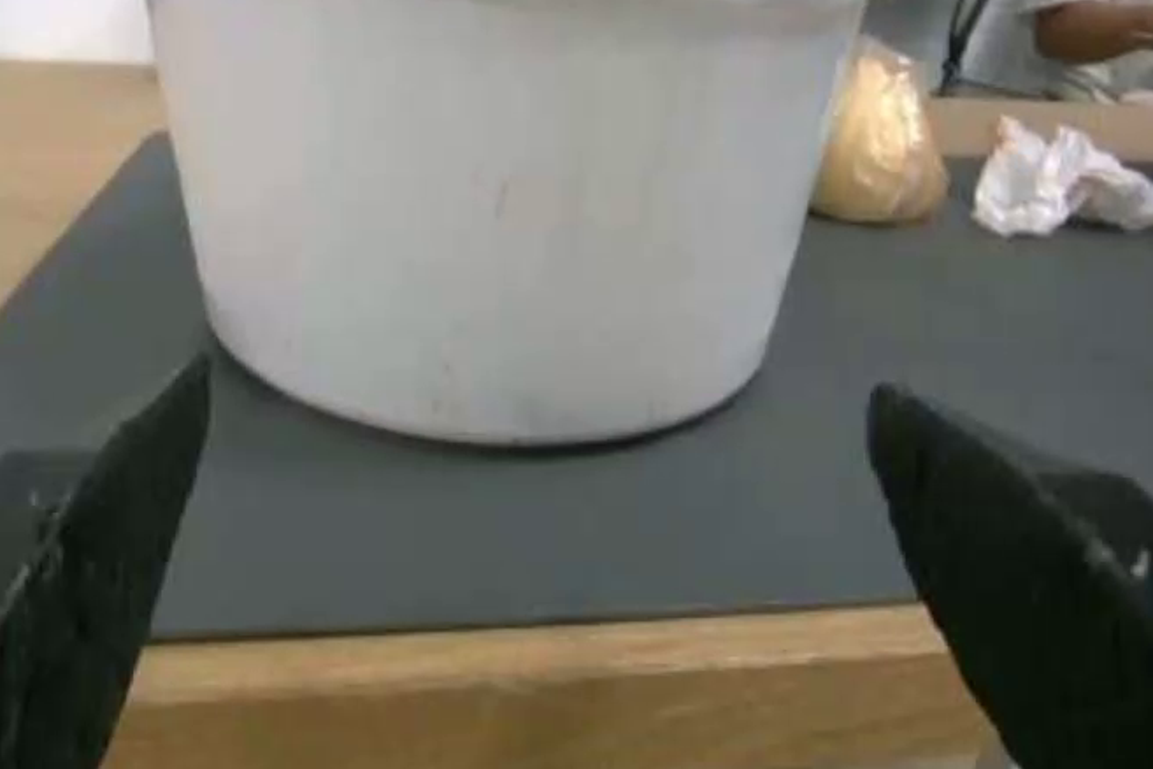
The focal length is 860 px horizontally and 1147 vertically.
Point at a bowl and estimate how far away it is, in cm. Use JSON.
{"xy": [497, 162], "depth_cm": 19.4}
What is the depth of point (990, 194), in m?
0.456
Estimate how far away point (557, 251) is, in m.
0.206
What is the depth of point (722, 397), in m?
0.250
